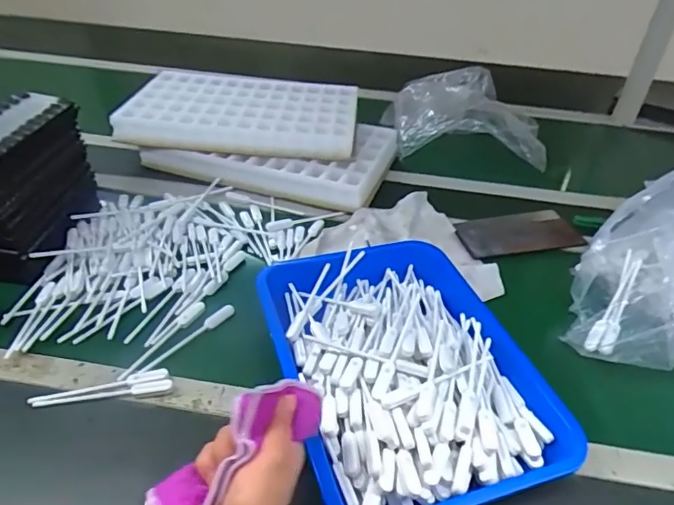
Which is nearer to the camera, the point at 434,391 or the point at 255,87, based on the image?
the point at 434,391

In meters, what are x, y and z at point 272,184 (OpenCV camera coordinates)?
(-0.105, -0.112, 0.842)

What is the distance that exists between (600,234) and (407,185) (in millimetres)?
340

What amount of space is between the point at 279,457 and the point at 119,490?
0.251m

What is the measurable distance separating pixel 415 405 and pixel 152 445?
11.05 inches

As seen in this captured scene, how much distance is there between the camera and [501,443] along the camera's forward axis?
505 mm

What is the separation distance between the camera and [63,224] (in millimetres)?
737

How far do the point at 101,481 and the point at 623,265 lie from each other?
0.699 m

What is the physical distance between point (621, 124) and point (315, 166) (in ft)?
2.553

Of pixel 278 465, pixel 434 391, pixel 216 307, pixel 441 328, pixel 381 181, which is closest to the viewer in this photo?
pixel 278 465

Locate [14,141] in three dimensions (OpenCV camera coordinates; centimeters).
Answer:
(-39.6, -13.6, 63.1)

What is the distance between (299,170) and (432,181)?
0.798 feet

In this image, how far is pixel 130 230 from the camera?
29.73 inches

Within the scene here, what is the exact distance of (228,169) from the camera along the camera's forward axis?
0.870 metres

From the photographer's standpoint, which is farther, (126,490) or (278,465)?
(126,490)

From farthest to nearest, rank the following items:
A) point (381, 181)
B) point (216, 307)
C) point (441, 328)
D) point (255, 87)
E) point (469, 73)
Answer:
1. point (469, 73)
2. point (255, 87)
3. point (381, 181)
4. point (216, 307)
5. point (441, 328)

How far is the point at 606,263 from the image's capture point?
0.715m

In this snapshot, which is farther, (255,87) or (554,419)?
(255,87)

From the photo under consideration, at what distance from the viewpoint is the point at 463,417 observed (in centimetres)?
50.2

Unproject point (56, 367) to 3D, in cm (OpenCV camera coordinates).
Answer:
(-32.1, 13.2, 58.9)

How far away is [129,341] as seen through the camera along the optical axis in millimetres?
626

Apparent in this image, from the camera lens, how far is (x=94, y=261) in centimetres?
69.6

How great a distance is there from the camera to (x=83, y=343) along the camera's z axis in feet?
2.022
